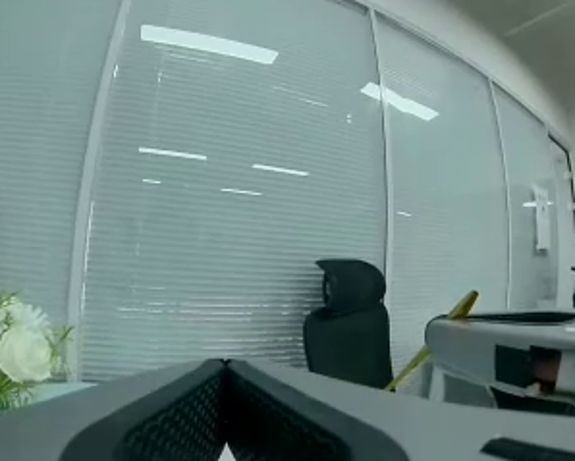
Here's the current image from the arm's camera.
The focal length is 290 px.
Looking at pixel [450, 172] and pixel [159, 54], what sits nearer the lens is pixel [159, 54].
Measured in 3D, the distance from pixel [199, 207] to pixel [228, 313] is 34.4 centimetres.
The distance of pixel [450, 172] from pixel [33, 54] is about 183.6 centimetres.
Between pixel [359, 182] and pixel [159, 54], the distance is 87.0 centimetres.
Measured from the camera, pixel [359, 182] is 114.0 centimetres away.
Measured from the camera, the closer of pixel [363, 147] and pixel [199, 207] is pixel [199, 207].
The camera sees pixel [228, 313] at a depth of 87.9 centimetres.
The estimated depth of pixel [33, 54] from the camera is 62.4 centimetres.
